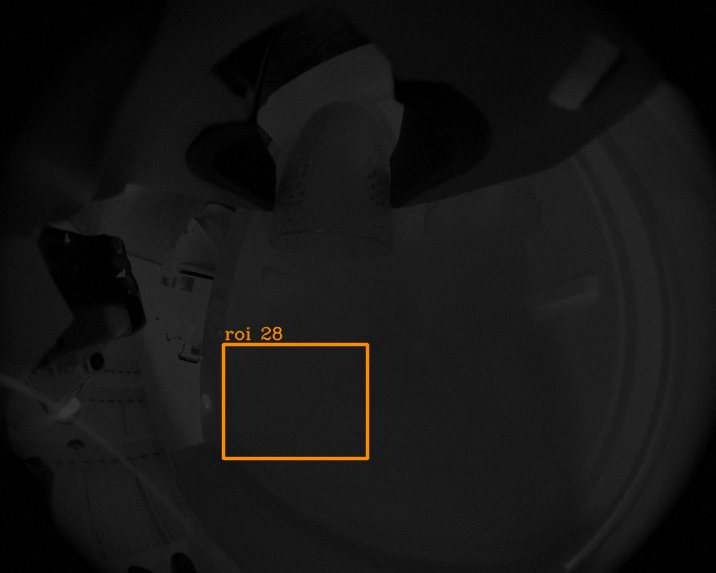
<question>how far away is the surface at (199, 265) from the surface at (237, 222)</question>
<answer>0.340 meters</answer>
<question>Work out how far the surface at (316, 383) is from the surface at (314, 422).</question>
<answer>0.059 meters</answer>
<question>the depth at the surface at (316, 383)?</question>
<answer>0.206 meters</answer>
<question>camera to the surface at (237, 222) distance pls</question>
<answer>0.129 meters</answer>
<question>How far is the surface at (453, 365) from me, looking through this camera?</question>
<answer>0.172 meters</answer>
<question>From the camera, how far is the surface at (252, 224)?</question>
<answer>0.123 meters</answer>
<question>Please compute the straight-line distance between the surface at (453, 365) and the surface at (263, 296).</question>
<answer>0.219 meters</answer>
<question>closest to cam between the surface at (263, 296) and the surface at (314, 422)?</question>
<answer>The surface at (263, 296)</answer>
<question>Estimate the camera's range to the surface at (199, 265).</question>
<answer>0.329 meters</answer>
